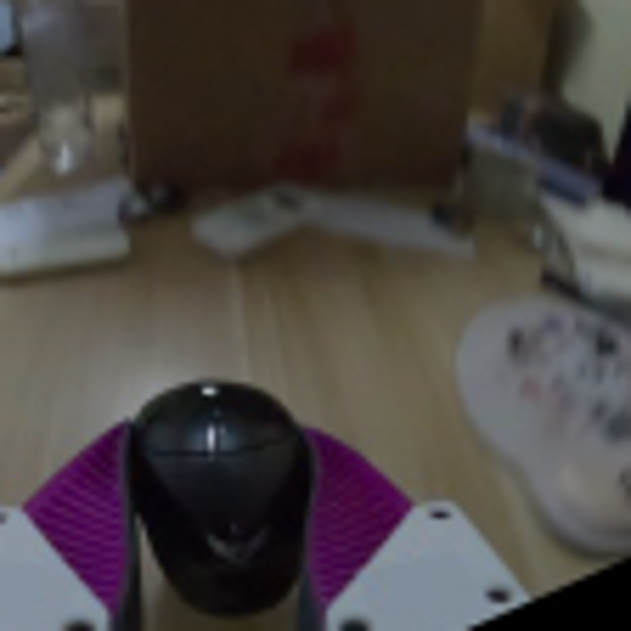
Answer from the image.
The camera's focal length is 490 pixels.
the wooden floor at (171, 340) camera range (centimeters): 33.3
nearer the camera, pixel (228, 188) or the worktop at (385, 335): worktop at (385, 335)
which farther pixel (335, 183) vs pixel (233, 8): pixel (335, 183)
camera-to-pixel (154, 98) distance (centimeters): 44.5
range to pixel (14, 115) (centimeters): 213.9
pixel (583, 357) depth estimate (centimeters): 37.1
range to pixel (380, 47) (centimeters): 48.4
